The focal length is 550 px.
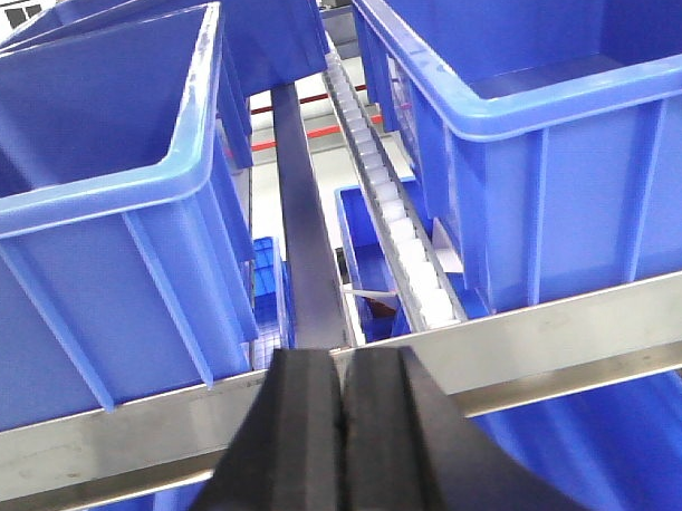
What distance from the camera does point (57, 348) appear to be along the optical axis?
33.9 centimetres

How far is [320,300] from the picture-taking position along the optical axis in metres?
0.418

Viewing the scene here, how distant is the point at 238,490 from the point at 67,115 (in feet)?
2.390

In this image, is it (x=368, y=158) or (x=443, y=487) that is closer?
(x=443, y=487)

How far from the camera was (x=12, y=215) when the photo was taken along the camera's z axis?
26.7 centimetres

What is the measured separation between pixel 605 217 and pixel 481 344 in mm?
119

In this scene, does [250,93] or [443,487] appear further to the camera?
[250,93]

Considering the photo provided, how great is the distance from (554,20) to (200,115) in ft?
1.985

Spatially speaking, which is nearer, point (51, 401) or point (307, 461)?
point (307, 461)

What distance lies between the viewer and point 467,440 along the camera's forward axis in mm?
82

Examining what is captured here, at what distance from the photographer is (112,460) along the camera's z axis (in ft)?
1.260

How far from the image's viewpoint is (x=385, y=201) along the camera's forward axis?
1.807ft

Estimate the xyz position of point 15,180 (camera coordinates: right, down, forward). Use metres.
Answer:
(-0.420, -0.098, 0.717)

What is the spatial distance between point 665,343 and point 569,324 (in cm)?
8.7

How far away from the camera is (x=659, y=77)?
0.277 metres

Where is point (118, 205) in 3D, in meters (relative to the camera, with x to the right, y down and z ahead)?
(-0.108, -0.024, 0.269)

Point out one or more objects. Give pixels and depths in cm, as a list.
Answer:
- shelf rail (575, 333): 39.4 cm

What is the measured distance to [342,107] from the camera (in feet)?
2.494
